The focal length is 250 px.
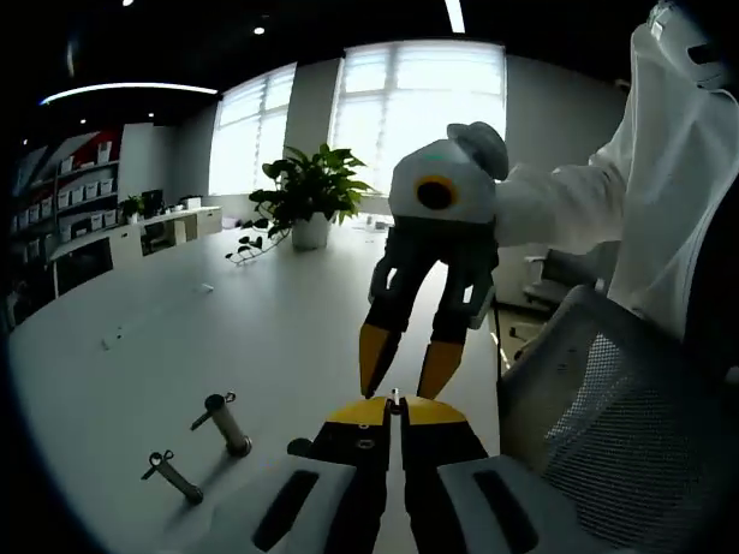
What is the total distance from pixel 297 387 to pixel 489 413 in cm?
22.3

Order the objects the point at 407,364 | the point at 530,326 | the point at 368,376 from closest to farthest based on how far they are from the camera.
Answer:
the point at 368,376
the point at 407,364
the point at 530,326

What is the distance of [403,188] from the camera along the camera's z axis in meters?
0.16

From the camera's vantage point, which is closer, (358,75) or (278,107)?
(358,75)

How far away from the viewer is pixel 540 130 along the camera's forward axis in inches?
65.62

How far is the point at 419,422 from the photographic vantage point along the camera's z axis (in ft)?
0.28

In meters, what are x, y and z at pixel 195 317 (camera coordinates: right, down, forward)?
(-0.321, 0.070, 0.383)

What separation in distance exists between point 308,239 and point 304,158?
0.915 feet

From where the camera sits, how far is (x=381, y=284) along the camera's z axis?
0.19 metres

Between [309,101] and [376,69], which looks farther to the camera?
[309,101]

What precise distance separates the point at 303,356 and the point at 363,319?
0.14 metres

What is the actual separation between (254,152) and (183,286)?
10.683 feet

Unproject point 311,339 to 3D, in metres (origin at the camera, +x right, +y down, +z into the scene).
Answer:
(-0.087, 0.092, 0.364)

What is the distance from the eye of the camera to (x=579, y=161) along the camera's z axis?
158.3cm

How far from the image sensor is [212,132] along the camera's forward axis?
10.207ft

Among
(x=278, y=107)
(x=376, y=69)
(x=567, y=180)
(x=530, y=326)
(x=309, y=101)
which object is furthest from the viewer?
(x=278, y=107)

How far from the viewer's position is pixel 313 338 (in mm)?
367

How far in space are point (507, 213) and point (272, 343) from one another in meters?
0.34

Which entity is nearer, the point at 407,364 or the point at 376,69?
the point at 407,364

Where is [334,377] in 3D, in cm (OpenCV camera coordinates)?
(-4.4, 12.2, 29.0)

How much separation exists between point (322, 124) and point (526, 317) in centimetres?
285.0

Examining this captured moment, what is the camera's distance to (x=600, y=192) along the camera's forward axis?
0.18 metres

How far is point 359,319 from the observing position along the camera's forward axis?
431mm
